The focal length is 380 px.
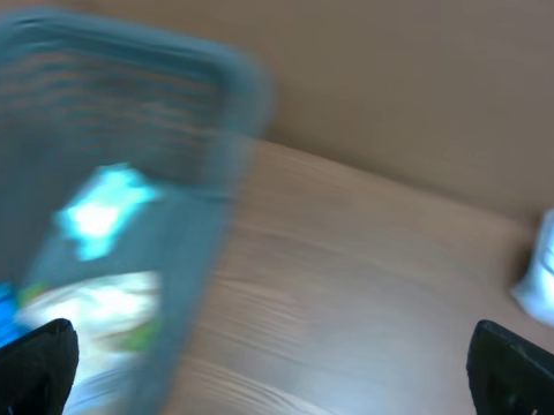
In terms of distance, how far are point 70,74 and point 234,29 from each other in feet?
0.78

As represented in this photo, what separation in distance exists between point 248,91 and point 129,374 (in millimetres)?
347

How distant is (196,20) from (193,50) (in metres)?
0.21

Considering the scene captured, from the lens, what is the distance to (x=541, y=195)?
1.894 feet

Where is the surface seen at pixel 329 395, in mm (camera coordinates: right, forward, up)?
(67, 482, -243)

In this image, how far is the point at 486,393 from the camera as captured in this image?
0.273ft

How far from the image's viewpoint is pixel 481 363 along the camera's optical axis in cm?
8.3

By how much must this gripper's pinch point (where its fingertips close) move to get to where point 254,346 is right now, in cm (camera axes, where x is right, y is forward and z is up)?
(-2.7, 40.9, -15.4)

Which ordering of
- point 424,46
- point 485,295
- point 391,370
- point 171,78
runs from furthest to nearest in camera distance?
point 485,295, point 391,370, point 424,46, point 171,78

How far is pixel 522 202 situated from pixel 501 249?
0.08 metres

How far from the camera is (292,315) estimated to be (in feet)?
1.74

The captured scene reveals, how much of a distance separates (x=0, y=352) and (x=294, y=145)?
24.91 inches

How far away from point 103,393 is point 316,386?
0.26m

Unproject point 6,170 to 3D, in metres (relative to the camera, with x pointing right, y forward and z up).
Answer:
(-0.303, 0.408, 0.042)

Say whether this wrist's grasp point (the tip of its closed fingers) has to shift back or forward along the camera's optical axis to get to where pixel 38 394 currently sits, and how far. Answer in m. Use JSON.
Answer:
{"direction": "back", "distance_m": 0.018}

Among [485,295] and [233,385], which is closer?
[233,385]

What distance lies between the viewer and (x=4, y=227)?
422mm

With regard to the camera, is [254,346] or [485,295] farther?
[485,295]

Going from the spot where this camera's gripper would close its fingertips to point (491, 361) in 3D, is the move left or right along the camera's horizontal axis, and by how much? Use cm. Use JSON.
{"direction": "right", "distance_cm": 4.9}

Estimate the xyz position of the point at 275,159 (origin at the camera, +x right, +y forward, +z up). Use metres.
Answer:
(-0.003, 0.664, 0.084)

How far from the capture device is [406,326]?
53.4 centimetres

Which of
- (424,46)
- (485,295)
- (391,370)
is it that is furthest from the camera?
(485,295)

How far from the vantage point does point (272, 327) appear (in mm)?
518

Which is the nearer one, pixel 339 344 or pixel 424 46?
pixel 424 46

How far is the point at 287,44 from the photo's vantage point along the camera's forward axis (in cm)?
53.2

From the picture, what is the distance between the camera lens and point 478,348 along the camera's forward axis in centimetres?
8.4

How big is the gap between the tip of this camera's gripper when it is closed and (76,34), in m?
0.41
